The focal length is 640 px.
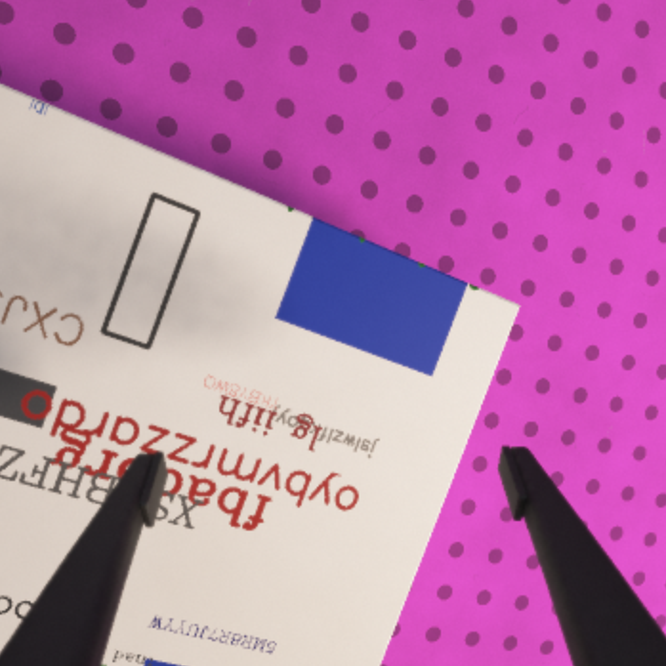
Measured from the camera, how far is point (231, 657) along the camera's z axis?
0.626 feet

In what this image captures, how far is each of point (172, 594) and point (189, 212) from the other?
4.32 inches

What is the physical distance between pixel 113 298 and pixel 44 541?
6.9 centimetres

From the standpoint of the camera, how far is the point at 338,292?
0.187 meters

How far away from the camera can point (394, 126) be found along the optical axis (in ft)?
0.813

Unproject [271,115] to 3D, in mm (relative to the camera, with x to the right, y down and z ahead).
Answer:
(-23, -80, 237)

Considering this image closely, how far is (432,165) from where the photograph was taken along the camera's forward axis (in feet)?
0.831

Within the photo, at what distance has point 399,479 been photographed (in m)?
0.198

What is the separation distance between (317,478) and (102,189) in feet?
0.333

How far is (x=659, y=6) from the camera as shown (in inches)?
10.61

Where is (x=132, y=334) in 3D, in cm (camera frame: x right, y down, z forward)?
(-5.5, 0.1, 17.4)

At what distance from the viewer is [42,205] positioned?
166mm

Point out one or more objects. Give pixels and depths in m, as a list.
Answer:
- box (90, 348): 0.172 m

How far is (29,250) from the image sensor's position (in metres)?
0.166
